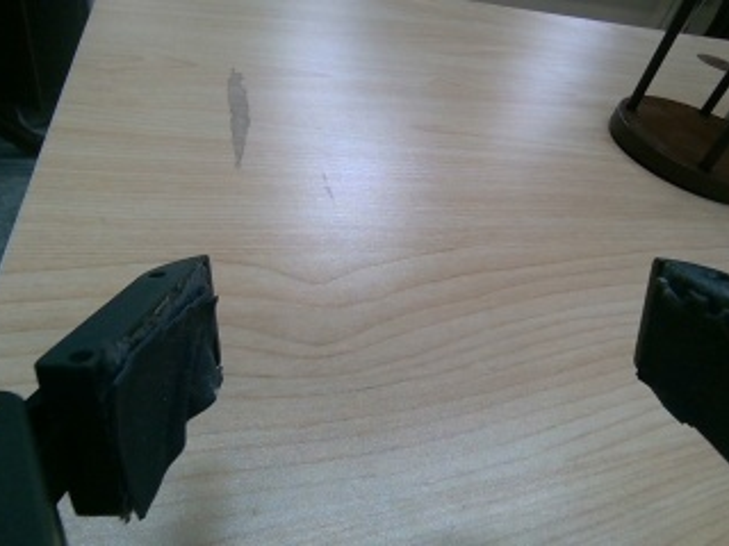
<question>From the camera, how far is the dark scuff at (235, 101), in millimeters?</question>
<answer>243 mm.</answer>
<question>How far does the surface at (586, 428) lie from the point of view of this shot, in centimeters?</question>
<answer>14.3 cm.</answer>
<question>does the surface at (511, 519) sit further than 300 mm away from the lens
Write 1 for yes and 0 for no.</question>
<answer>0</answer>
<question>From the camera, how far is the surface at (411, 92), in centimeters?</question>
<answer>28.8 cm.</answer>
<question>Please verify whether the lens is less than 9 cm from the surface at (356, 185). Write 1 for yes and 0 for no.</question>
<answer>0</answer>
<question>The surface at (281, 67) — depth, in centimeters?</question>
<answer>28.0 cm.</answer>
